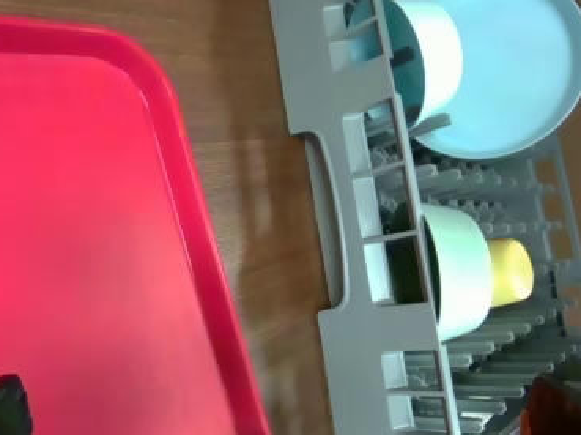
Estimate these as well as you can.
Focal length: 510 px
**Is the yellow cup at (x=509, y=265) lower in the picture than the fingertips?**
No.

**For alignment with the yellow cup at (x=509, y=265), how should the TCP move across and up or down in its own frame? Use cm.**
20.7 cm right, 16.8 cm down.

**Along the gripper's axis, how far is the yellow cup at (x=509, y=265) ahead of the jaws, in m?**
0.327 m.

